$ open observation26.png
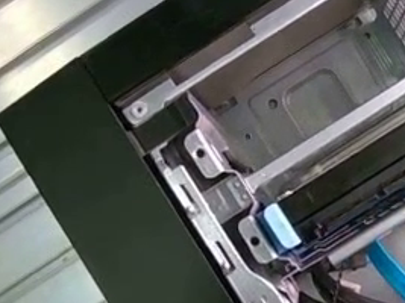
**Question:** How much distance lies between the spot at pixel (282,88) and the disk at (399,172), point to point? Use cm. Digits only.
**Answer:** 16.7

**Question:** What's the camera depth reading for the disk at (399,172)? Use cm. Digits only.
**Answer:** 20.4

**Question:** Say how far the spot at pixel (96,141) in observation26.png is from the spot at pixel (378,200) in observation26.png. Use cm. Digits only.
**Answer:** 9.8

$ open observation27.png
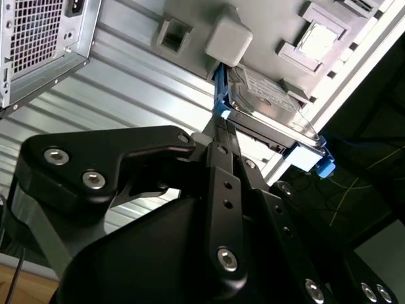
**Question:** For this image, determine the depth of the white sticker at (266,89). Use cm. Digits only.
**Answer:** 28.2

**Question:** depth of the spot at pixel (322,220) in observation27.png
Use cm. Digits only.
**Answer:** 11.0

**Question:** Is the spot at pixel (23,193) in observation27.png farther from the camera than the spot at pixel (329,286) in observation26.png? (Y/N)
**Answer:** N

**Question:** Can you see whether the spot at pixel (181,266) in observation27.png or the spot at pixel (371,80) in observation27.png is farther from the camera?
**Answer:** spot at pixel (371,80) in observation27.png

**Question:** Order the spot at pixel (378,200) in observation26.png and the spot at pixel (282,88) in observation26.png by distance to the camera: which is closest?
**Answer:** spot at pixel (378,200) in observation26.png

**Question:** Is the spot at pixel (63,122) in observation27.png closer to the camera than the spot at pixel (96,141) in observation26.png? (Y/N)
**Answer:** N

